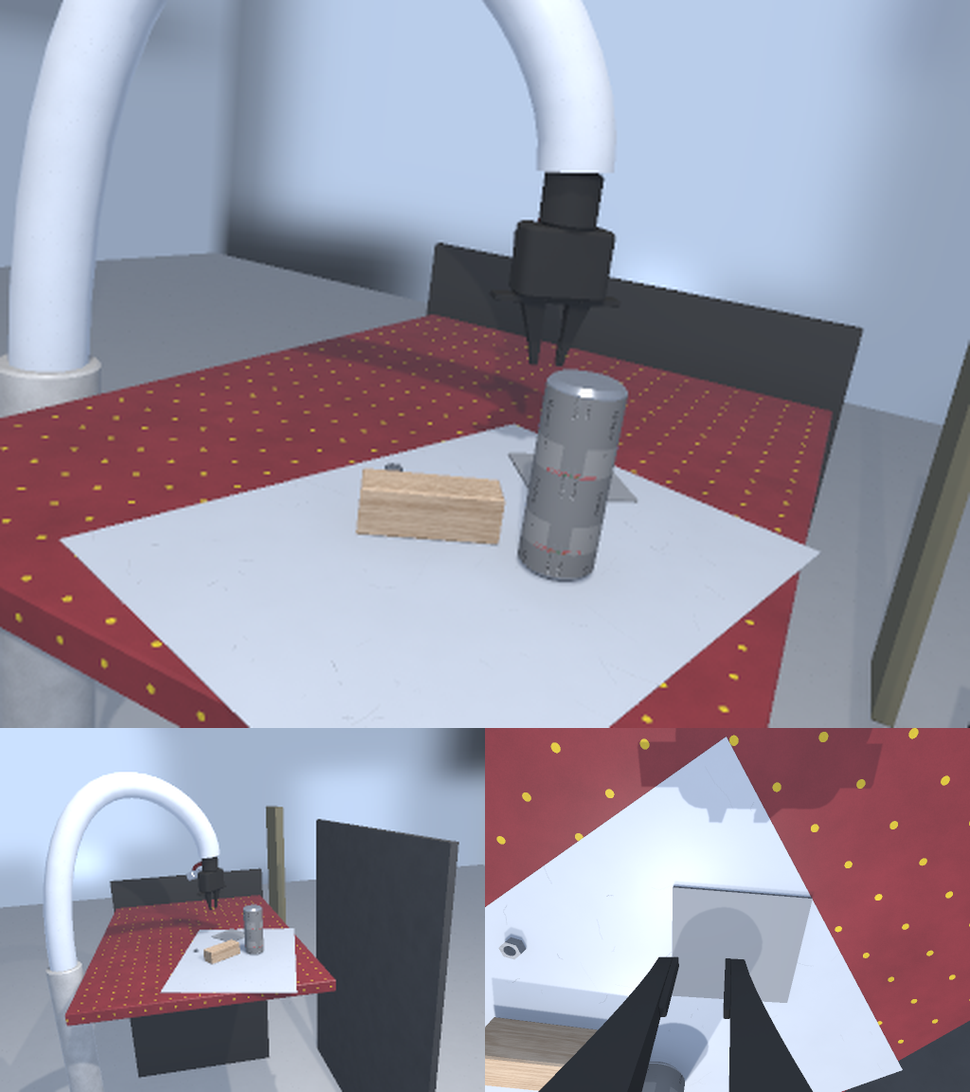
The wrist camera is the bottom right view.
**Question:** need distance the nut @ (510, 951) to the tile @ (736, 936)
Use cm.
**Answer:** 16.2 cm

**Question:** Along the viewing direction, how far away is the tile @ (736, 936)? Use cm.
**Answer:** 20.6 cm

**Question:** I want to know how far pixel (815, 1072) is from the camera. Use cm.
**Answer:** 27.9 cm

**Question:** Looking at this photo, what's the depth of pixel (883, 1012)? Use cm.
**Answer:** 24.5 cm

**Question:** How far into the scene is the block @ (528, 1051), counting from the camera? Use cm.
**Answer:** 22.1 cm

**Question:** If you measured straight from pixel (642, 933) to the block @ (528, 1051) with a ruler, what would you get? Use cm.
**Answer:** 12.7 cm

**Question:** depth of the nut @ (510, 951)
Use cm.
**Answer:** 21.0 cm

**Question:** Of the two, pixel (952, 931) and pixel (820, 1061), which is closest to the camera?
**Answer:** pixel (952, 931)

